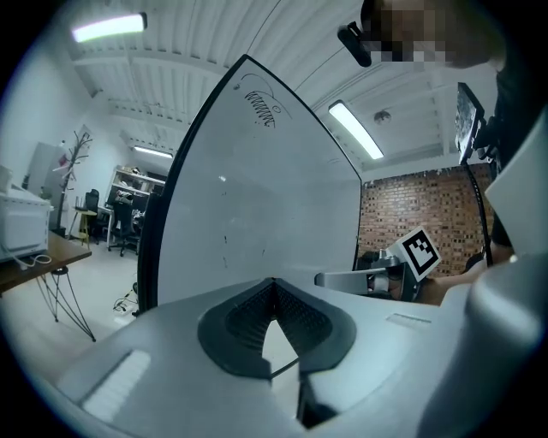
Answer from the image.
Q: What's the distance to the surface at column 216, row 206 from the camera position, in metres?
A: Approx. 0.28 metres.
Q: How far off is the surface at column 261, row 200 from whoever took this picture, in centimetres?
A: Approx. 35 centimetres.
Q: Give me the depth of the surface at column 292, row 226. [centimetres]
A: Approx. 44 centimetres.
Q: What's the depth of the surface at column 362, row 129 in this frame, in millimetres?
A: Approx. 1210 millimetres.
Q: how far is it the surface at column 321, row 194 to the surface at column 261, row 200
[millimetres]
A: Approx. 324 millimetres.
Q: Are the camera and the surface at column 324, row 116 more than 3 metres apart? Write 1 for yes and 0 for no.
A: 0
